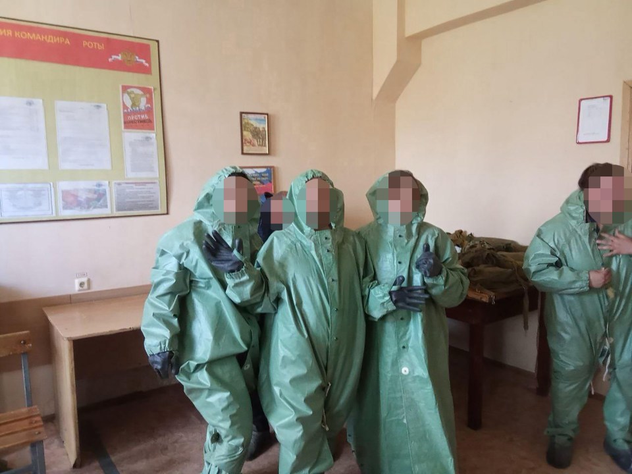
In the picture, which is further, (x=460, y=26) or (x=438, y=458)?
(x=460, y=26)

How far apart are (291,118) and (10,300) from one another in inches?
84.0

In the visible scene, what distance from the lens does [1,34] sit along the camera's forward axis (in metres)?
2.50

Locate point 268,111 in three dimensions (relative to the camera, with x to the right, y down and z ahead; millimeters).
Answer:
(-335, -892, 3471)

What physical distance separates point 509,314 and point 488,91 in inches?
62.1

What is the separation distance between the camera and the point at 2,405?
8.71 ft

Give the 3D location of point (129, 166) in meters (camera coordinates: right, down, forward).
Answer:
(-1.11, -0.42, 2.91)

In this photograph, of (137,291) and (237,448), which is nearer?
(237,448)

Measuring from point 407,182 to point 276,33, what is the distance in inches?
82.8

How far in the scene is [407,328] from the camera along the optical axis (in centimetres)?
193

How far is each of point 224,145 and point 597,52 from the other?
233cm

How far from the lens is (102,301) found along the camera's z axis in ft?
9.36

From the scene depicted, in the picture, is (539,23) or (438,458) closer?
(438,458)

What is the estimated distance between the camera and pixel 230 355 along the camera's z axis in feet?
6.15

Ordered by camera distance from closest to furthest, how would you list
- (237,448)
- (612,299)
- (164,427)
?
(237,448)
(612,299)
(164,427)

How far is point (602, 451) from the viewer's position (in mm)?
2432

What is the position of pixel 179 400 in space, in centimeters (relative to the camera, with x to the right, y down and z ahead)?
(-86, 103, 307)

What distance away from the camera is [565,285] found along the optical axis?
213 cm

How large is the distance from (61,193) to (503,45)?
2.92m

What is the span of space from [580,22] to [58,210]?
3199mm

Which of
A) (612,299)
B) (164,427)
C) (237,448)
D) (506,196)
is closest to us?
(237,448)

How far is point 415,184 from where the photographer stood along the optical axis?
1.89 meters

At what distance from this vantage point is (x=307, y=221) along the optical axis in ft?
5.93
